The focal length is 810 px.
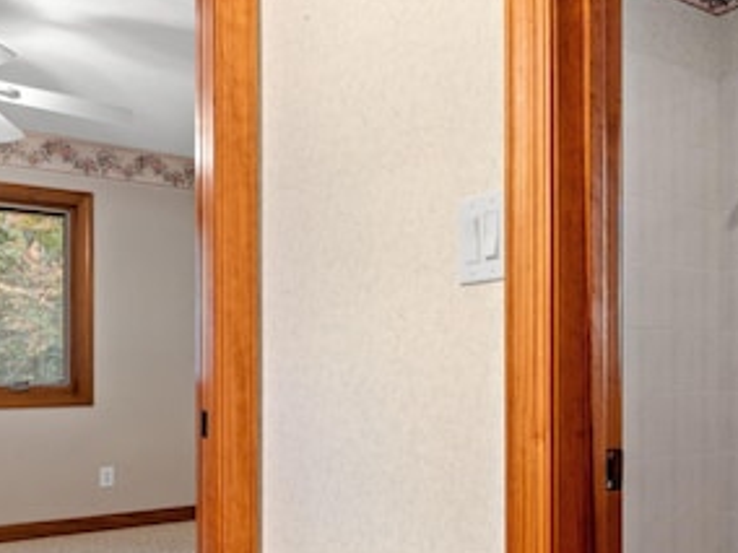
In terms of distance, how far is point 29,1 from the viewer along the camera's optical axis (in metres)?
3.42

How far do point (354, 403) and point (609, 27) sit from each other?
0.70m

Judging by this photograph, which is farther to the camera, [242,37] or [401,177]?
[242,37]

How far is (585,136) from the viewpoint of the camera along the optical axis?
0.99 meters

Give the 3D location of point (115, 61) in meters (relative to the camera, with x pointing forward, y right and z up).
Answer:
(4.02, -1.07, 0.93)

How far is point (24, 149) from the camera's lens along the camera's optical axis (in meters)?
5.18

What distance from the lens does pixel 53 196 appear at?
5250mm

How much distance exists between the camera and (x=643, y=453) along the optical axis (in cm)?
243

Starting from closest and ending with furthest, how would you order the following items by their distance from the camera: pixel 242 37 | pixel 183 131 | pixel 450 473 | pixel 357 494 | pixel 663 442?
pixel 450 473, pixel 357 494, pixel 242 37, pixel 663 442, pixel 183 131

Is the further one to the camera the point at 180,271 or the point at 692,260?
the point at 180,271

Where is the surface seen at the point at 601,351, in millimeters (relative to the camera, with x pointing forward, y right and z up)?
(975, 291, -93)

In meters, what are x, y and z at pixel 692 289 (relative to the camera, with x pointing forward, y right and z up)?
(2.58, 1.09, -0.04)

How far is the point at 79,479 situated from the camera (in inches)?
204

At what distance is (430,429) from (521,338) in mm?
253

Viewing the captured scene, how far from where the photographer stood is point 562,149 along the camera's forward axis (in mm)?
970

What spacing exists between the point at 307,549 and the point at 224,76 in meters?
0.96

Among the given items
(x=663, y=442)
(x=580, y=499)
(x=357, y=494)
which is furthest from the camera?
(x=663, y=442)

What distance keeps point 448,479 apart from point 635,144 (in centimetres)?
169

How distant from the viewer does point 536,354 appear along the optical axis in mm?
948

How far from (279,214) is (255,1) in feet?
1.50

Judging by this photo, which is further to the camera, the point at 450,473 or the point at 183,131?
the point at 183,131

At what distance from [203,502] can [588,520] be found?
3.36 feet

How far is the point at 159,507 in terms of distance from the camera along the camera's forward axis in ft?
17.8
